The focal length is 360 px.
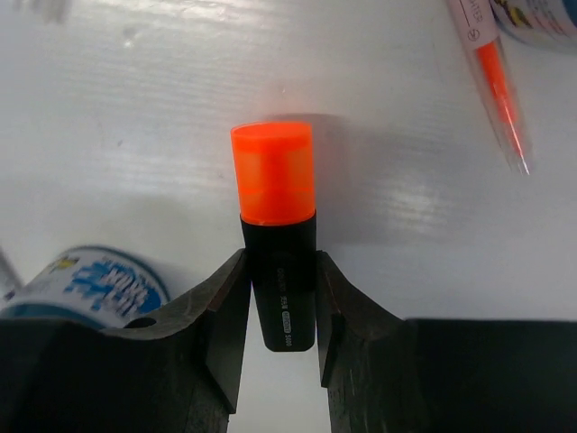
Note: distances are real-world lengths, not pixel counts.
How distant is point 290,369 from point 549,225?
149 mm

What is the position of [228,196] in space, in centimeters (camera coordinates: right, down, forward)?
(-2.8, -0.7, 14.8)

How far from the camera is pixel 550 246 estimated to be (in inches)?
6.10

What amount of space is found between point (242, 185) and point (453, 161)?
0.08m

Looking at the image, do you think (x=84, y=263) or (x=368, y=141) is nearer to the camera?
(x=368, y=141)

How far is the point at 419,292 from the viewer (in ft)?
0.56

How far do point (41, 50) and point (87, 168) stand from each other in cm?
4.4

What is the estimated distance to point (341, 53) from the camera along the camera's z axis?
0.12 meters

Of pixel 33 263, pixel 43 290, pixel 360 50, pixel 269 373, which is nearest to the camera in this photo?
pixel 360 50

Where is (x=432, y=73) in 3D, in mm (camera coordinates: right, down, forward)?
(47, -49, 122)

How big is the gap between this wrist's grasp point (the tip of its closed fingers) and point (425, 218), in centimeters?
6.3

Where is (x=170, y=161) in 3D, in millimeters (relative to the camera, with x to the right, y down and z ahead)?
(-50, -21, 142)

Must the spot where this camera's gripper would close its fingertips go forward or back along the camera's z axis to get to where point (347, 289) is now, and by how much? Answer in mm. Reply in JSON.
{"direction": "back", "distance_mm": 50}

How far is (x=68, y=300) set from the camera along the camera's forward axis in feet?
0.45

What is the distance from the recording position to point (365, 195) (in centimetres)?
14.6

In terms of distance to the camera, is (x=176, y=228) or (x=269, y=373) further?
(x=269, y=373)

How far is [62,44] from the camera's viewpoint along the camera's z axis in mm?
122

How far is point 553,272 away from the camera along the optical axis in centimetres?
16.2

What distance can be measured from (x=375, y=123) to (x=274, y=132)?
4.1 cm

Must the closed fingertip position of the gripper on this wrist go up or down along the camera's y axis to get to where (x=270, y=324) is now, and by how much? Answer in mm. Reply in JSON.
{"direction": "down", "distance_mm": 26}

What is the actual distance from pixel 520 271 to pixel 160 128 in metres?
0.17

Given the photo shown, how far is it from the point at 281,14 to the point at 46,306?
0.14 meters

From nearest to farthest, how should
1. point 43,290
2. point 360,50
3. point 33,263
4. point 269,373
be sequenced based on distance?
point 360,50 → point 43,290 → point 33,263 → point 269,373

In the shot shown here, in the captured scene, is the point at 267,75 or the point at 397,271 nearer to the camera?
the point at 267,75

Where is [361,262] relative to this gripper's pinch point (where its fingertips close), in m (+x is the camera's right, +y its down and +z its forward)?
(0.036, 0.003, 0.014)

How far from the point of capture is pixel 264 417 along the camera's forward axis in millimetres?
226

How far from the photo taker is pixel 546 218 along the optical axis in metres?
0.15
